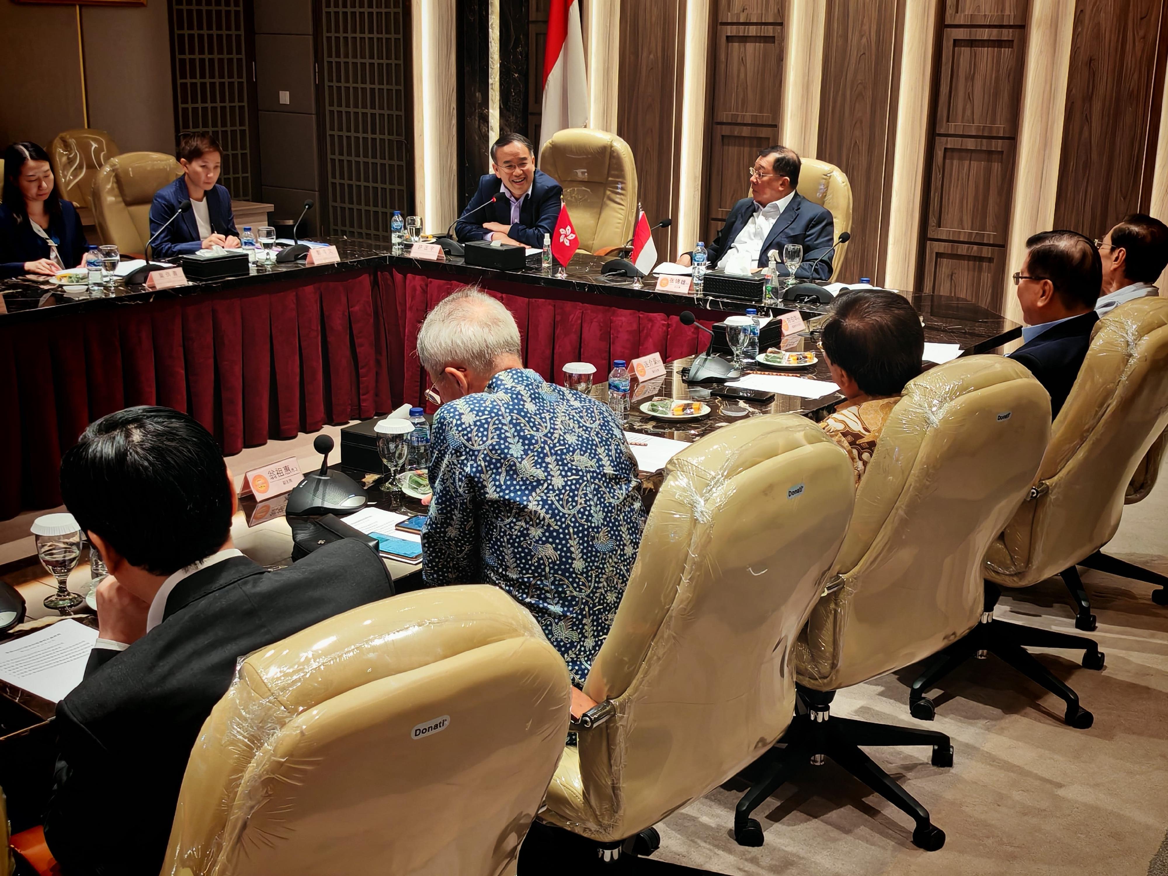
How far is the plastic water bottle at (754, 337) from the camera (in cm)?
320.1
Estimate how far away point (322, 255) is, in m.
4.336
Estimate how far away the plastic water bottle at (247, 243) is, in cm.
444.5
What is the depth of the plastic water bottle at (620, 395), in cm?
274.6
